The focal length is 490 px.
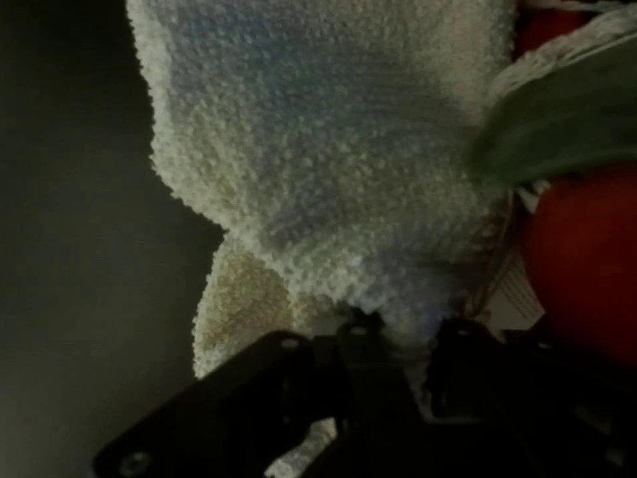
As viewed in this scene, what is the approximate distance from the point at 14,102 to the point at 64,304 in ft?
0.332

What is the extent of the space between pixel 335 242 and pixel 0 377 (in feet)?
0.813

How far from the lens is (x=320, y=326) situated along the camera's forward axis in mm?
132

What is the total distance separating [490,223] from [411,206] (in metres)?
0.023

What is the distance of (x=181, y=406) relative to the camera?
0.301 feet

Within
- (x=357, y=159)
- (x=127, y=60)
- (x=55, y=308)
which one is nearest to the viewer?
(x=357, y=159)

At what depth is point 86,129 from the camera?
21.4cm

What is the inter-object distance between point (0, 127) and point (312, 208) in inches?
7.20

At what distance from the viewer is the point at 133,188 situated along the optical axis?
0.714 ft

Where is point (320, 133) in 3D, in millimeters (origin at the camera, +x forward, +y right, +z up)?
(133, 1, 29)

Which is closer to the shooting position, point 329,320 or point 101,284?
point 329,320

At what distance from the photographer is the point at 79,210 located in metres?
0.225

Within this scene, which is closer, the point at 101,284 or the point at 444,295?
the point at 444,295

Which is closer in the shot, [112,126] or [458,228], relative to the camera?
[458,228]

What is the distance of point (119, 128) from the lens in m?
0.211

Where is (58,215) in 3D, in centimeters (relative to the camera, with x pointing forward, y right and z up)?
(22.9, -12.6, 1.1)

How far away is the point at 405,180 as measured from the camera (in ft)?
0.447

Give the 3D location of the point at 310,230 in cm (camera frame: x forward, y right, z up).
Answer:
(13.3, -0.2, 0.2)

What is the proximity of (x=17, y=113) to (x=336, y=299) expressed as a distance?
0.186 metres

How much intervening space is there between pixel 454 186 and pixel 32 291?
22.2cm

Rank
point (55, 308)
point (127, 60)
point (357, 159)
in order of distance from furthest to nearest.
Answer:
point (55, 308)
point (127, 60)
point (357, 159)

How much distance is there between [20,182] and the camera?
0.231 metres

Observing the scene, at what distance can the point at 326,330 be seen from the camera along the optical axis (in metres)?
0.131
